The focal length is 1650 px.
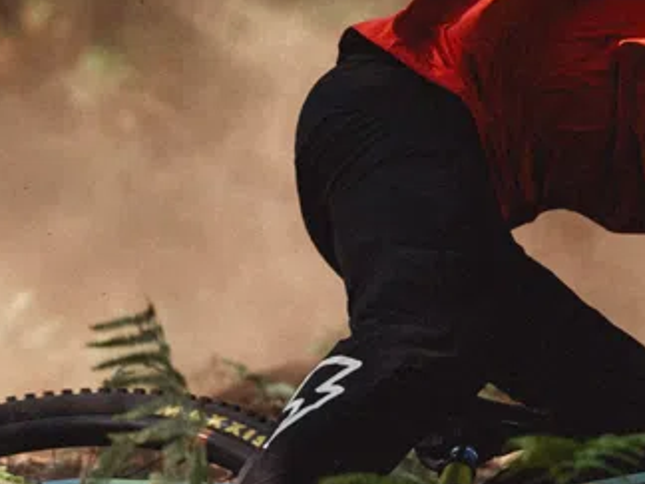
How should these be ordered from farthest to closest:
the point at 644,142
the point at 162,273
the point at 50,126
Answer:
the point at 50,126 → the point at 162,273 → the point at 644,142

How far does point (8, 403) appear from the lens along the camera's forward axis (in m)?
4.20

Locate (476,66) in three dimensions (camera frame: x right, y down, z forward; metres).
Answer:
(0.37, -0.42, 3.96)

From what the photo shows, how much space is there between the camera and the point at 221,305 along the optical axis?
7.89 m

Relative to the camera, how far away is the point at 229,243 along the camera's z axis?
27.6 feet

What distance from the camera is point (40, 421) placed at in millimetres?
4161

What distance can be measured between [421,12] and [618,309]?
3.78 meters

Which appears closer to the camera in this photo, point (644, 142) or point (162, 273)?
point (644, 142)

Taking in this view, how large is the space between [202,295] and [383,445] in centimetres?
457

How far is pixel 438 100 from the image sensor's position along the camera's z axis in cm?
389

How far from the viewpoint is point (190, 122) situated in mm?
9724

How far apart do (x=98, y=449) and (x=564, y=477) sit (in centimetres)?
161

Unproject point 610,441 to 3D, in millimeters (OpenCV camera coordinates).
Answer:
(524, 363, 2975)

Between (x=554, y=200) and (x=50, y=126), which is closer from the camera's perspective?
(x=554, y=200)

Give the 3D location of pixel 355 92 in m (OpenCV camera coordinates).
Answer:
(0.08, -0.35, 3.94)

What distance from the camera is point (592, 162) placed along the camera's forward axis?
13.2 ft

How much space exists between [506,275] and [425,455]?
49cm

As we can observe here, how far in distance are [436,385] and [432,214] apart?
1.29 ft

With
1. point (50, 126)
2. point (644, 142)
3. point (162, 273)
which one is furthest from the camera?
point (50, 126)

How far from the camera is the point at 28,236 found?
849 cm

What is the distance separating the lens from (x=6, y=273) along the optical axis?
26.6ft

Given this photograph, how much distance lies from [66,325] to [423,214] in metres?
4.13

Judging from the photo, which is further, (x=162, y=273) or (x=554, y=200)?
(x=162, y=273)
